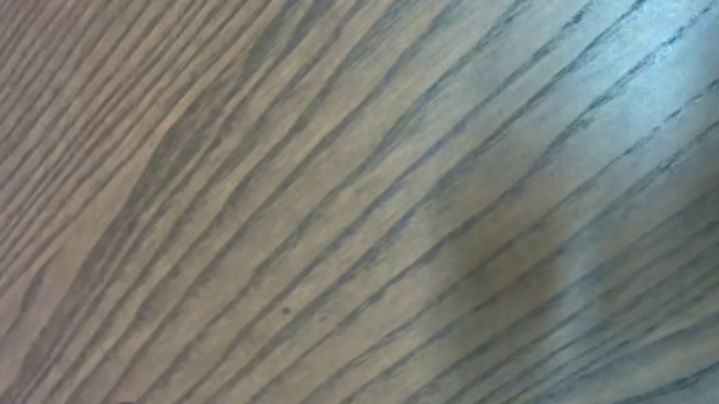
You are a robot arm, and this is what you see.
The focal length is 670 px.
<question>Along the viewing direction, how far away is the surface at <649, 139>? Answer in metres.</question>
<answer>0.136</answer>
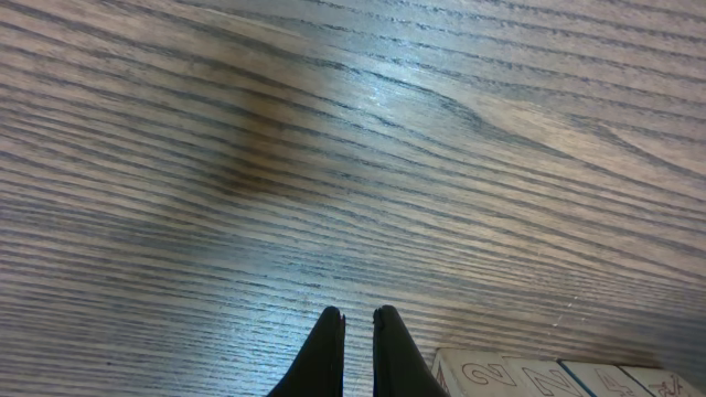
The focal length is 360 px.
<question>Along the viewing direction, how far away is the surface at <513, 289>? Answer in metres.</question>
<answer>0.151</answer>
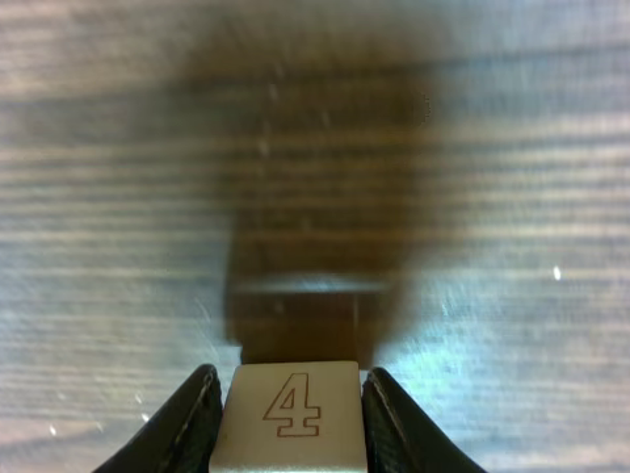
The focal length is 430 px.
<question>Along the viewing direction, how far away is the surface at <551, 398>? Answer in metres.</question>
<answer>0.105</answer>
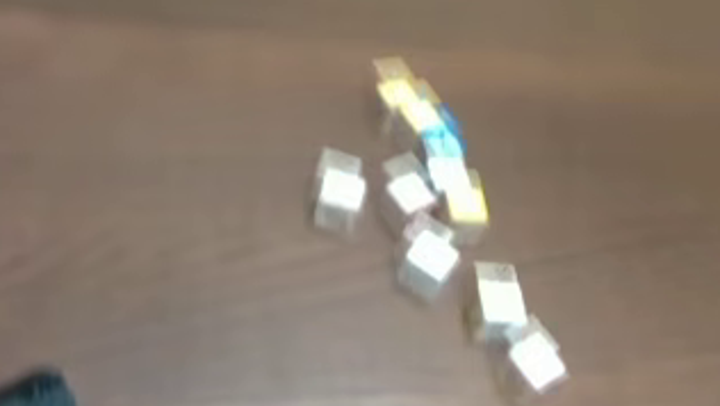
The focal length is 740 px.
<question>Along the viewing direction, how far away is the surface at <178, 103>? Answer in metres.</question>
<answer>0.602</answer>
